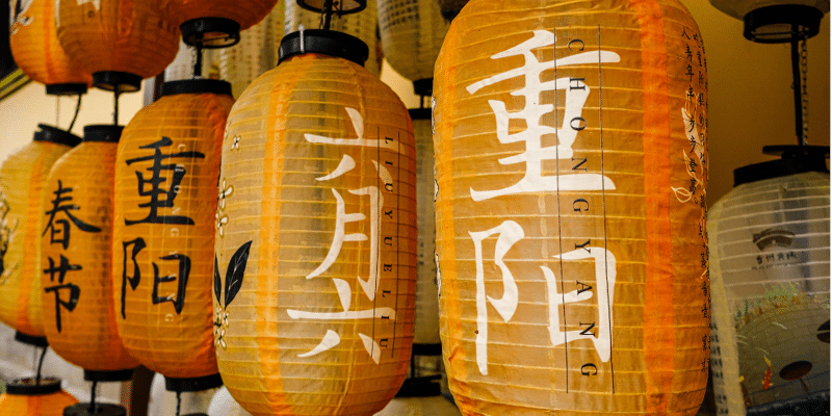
The large orange lantern near (x=169, y=232) length? Give it in m. Answer in a sentence. -> I'd guess 0.49 m.
How long is the lantern black top cap near (x=323, y=45) from one end to the other? Give it in m. Answer in a sentence. -> It's 0.13 m long.
Please tell me how long the lantern bottom cap near (x=192, y=383) is. Give it in m. Tell me briefly. -> close to 0.09 m
What's the distance to the lantern black top cap near (x=323, y=45) from the camera position? Give it in m. Answer in a sentence. -> It's roughly 1.11 m from the lens.
